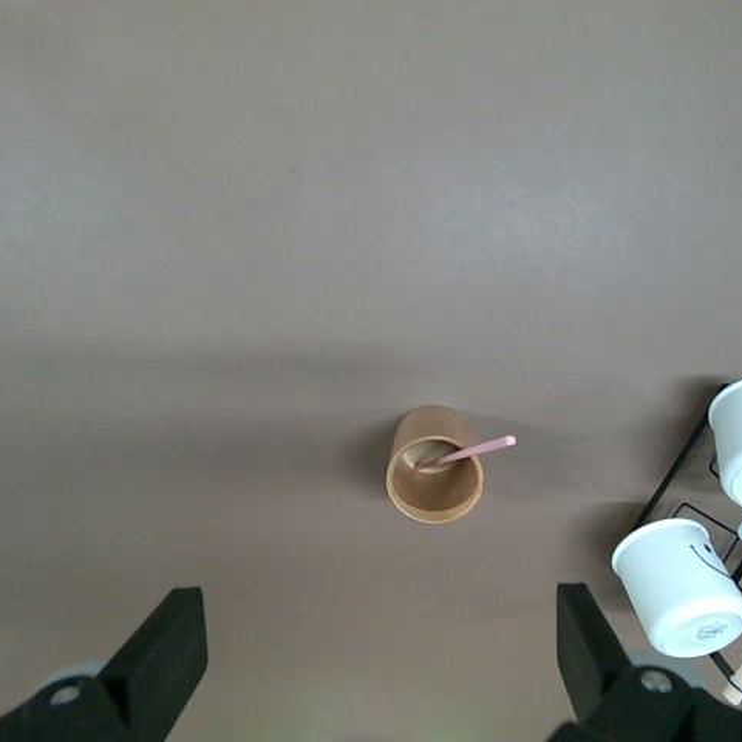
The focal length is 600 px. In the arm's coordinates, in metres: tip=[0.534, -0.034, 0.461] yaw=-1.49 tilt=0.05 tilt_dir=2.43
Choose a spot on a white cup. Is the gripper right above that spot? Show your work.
White cup: pixel (691, 609)
Going straight down, the gripper lands at: (422, 365)
Error right in the picture ~ 0.222 m
Error up in the picture ~ -0.183 m
Picture right, in the arm's axes = (cos(yaw), sin(yaw)) = (cos(-1.49), sin(-1.49)) = (0.081, -0.997)
Picture up, in the arm's axes = (-sin(yaw), cos(yaw)) = (0.997, 0.081)
Move = error right * picture right + error up * picture up = 0.222 * (0.081, -0.997) + (-0.183) * (0.997, 0.081) = (-0.164, -0.236) m
Goal = tip + move = (0.534, -0.034) + (-0.164, -0.236) = (0.370, -0.270) m
Length of the move = sqrt((-0.164)**2 + (-0.236)**2) = 0.287 m
Lined up (within 0.02 m)? 0.287 >= 0.02, so no
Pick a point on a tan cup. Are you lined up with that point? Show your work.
Tan cup: pixel (438, 493)
Going straight down, the gripper lands at: (422, 365)
Error right in the picture ~ 0.016 m
Error up in the picture ~ -0.113 m
Picture right, in the arm's axes = (cos(yaw), sin(yaw)) = (cos(-1.49), sin(-1.49)) = (0.081, -0.997)
Picture up, in the arm's axes = (-sin(yaw), cos(yaw)) = (0.997, 0.081)
Move = error right * picture right + error up * picture up = 0.016 * (0.081, -0.997) + (-0.113) * (0.997, 0.081) = (-0.111, -0.025) m
Goal = tip + move = (0.534, -0.034) + (-0.111, -0.025) = (0.423, -0.059) m
Length of the move = sqrt((-0.111)**2 + (-0.025)**2) = 0.114 m
Lined up (within 0.02 m)? 0.114 >= 0.02, so no
